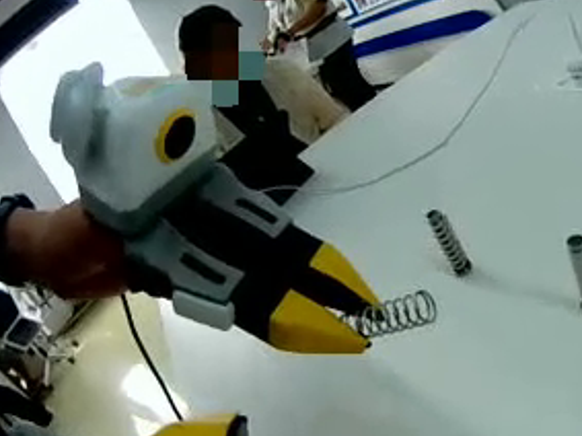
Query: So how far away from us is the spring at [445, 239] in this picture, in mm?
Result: 304
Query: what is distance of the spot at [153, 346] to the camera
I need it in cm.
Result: 254.2
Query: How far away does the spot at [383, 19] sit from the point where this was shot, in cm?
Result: 335.2
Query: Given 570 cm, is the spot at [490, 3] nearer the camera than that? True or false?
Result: true
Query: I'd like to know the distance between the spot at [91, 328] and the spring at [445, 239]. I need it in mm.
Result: 4102
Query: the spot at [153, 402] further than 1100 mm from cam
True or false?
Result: true
